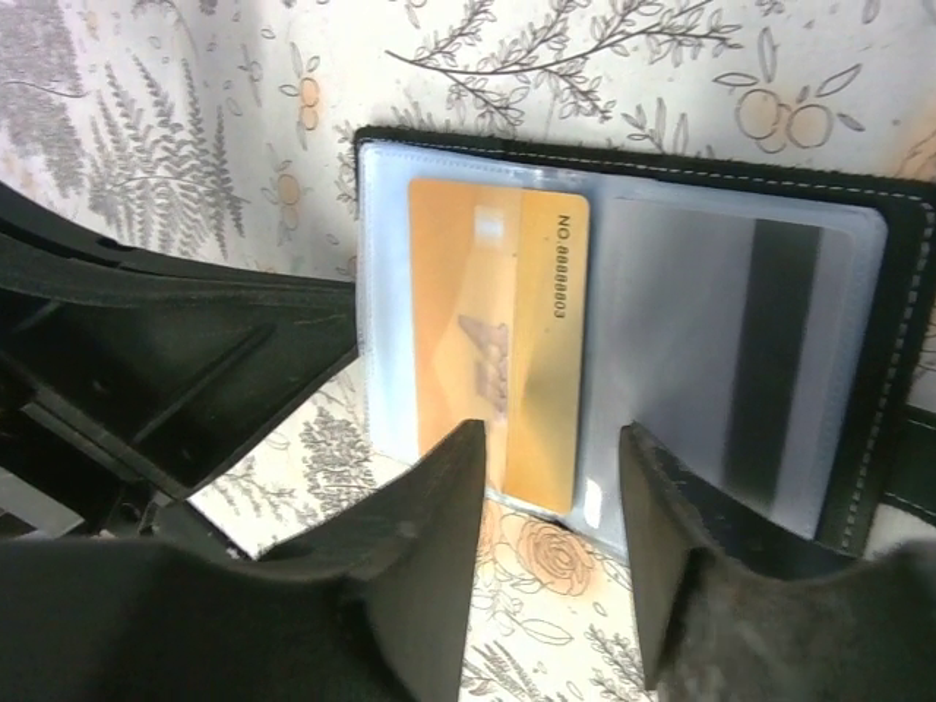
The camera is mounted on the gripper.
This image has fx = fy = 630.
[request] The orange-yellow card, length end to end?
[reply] 83 mm.
